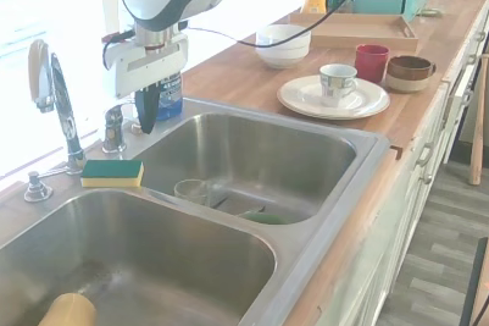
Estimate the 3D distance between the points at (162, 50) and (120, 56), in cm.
11.0
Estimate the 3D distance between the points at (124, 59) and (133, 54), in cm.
2.0
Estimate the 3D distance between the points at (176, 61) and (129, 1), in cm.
24.1
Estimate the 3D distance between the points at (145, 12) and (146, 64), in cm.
17.5
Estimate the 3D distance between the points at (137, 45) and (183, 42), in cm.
12.3
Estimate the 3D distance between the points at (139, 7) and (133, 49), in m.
0.137
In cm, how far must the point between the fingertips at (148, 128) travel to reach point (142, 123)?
1.7
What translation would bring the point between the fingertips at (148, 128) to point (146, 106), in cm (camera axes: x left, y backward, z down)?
-0.3, 4.4, -3.3
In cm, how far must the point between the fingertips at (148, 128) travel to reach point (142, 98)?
7.2
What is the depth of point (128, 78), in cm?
78.0
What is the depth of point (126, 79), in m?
0.776
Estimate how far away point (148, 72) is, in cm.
81.5
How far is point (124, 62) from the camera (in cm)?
75.9
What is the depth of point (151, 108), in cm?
87.4
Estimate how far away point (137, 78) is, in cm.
79.7
